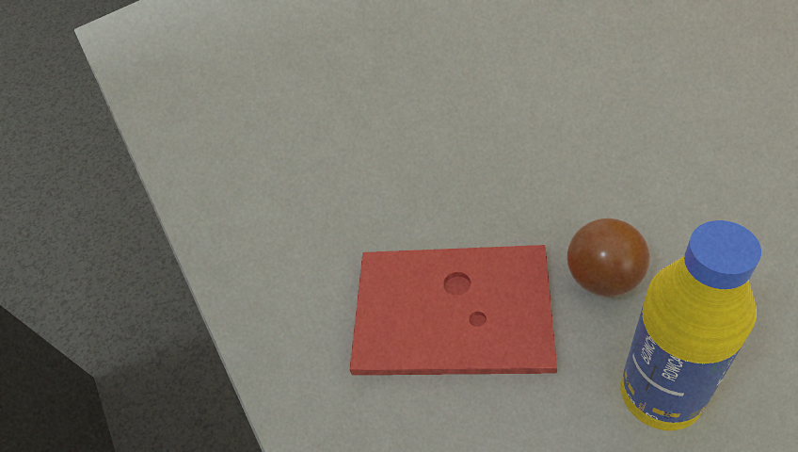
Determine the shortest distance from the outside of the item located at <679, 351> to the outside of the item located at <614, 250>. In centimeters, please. 3.9
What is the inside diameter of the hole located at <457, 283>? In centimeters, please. 2.1
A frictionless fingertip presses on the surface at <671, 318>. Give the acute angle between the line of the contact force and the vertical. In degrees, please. 68
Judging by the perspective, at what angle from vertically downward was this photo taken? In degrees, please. 38
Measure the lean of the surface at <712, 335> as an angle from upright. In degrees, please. 22
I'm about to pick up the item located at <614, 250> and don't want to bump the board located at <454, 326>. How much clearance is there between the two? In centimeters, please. 1.7
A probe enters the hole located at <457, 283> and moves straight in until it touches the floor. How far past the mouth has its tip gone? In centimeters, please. 0.7
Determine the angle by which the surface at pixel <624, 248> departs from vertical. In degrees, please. 65
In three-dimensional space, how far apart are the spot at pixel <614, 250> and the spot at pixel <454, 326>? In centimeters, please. 12.4
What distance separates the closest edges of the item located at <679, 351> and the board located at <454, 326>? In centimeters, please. 4.2
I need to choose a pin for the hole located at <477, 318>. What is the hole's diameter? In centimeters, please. 1.3
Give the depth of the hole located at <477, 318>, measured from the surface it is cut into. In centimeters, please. 0.5
